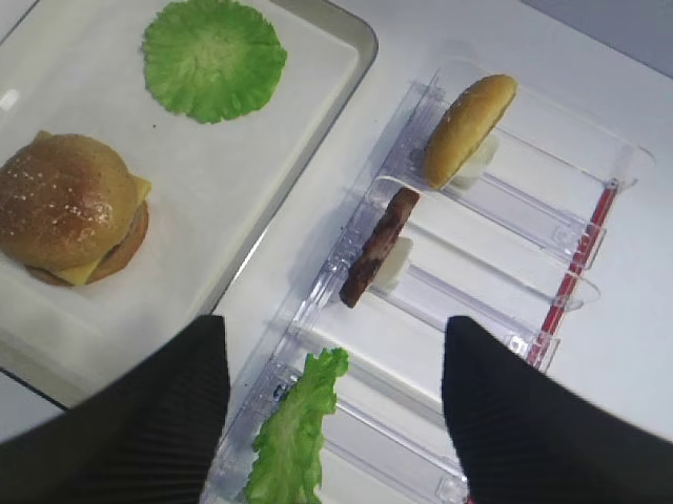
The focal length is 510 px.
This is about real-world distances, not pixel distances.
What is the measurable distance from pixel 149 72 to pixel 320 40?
0.473ft

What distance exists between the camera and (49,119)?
40.8cm

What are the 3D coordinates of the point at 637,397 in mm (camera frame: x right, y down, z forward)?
(223, 120, 386)

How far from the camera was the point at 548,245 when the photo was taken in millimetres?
412

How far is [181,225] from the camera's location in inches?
15.56

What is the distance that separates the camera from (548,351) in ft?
1.282

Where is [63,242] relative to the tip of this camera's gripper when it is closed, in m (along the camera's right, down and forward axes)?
(-0.171, -0.022, 0.199)

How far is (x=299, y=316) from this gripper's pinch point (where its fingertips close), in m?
0.268

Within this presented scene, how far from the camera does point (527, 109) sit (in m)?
0.442

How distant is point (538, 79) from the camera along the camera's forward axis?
17.72 inches

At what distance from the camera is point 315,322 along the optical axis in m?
0.386

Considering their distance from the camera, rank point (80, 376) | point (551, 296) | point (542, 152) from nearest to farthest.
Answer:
point (80, 376) < point (551, 296) < point (542, 152)

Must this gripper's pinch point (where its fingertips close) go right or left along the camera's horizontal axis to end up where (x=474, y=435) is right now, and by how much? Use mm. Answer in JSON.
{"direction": "right", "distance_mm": 26}

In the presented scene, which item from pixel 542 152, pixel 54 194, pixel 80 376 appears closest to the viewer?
pixel 54 194

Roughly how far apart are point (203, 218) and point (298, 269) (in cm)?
8.3

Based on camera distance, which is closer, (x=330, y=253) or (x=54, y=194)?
(x=54, y=194)

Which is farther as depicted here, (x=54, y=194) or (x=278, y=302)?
(x=278, y=302)

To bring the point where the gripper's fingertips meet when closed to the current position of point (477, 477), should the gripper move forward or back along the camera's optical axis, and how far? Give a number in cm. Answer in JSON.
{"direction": "back", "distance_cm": 2.4}

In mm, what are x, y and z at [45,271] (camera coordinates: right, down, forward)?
(-209, 25, 369)

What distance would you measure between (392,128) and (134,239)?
0.728ft

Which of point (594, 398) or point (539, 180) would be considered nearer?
point (594, 398)

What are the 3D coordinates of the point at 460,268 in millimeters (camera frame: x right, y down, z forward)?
(95, 25, 403)

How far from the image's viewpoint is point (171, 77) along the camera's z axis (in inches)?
16.66

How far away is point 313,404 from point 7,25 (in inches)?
15.85

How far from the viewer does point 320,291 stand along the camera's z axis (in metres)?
0.392

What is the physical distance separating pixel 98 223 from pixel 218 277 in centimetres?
9.5

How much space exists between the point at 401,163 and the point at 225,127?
14.6cm
